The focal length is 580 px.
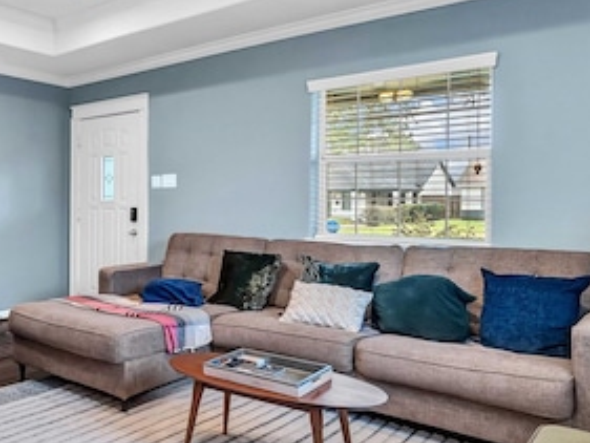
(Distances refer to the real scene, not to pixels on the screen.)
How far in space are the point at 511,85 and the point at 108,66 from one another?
3.46m

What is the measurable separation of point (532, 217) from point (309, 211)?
4.65 ft

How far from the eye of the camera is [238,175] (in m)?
4.76

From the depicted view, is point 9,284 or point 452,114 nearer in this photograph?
point 452,114

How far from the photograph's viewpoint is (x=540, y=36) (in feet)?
12.3

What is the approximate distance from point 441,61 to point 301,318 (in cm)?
187

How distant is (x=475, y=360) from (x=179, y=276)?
7.68 feet

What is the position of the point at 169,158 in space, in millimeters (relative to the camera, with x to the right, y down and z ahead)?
(-1161, -577, 5131)

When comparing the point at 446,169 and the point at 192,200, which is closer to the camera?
the point at 446,169

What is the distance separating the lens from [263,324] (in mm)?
3449

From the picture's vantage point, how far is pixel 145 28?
4.30m

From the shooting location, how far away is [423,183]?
4.10m

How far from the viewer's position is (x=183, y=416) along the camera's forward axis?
3.05 m

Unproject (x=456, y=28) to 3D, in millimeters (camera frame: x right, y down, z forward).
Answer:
(967, -1231, 3946)

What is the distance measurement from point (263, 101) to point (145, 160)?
1.34 meters

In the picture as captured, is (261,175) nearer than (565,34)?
No

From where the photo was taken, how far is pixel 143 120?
17.3 feet

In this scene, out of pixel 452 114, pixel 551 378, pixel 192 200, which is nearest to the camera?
pixel 551 378

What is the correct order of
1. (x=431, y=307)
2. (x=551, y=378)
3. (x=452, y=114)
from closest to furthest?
(x=551, y=378)
(x=431, y=307)
(x=452, y=114)

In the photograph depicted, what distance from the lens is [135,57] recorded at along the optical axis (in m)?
5.11

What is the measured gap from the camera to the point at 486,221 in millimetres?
3923

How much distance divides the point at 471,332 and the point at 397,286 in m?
0.43

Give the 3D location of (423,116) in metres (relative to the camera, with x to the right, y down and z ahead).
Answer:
(0.79, -0.70, 4.08)
